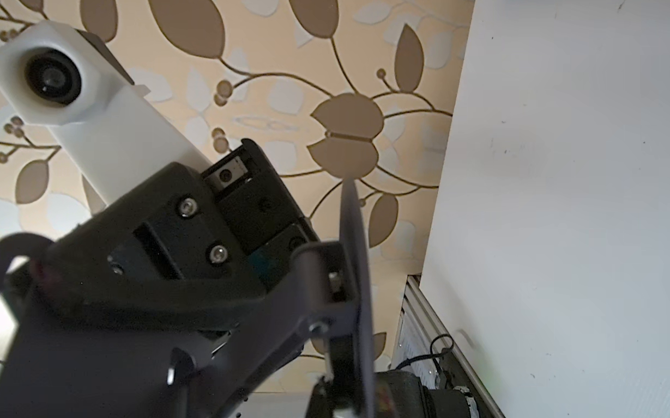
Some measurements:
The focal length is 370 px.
Of the surface at [387, 318] and the surface at [506, 342], nearest the camera position is the surface at [506, 342].
Of the surface at [517, 377] and the surface at [612, 356], the one nearer the lens is the surface at [612, 356].
Comparing the surface at [539, 299] and the surface at [357, 76], the smaller distance from the camera belongs to the surface at [539, 299].
As far as I can tell, the surface at [253, 1] is 61.8 centimetres from the camera.
The Euclidean distance from the surface at [517, 377] to the surface at [506, 342] measures 3.9 centimetres.
